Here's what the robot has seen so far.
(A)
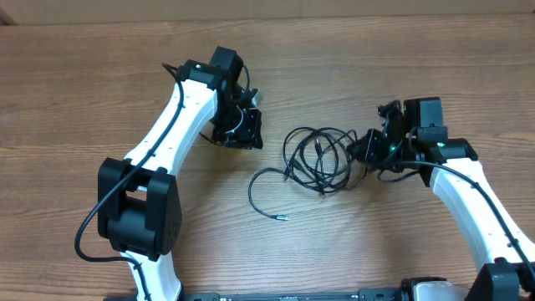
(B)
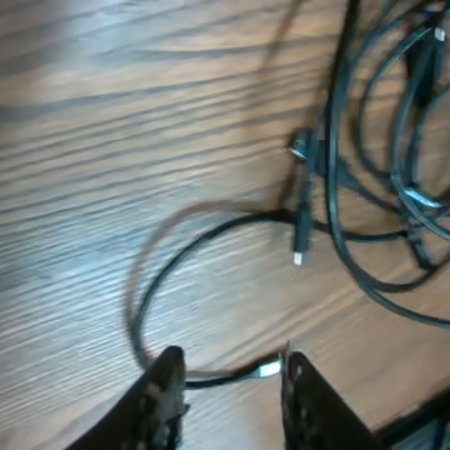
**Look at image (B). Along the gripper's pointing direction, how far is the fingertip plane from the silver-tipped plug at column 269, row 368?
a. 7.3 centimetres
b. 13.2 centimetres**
b

